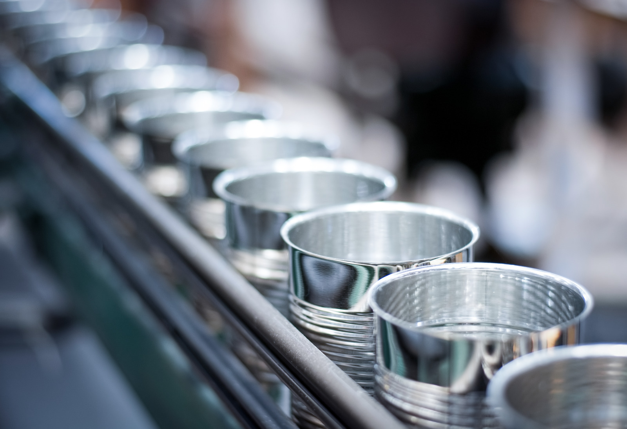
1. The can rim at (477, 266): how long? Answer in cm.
Looks like 7.0 cm.
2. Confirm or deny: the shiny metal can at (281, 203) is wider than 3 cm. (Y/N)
Y.
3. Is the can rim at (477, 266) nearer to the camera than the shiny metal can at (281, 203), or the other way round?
The can rim is closer.
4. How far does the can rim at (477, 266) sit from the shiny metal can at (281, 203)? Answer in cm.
roughly 15.9 cm
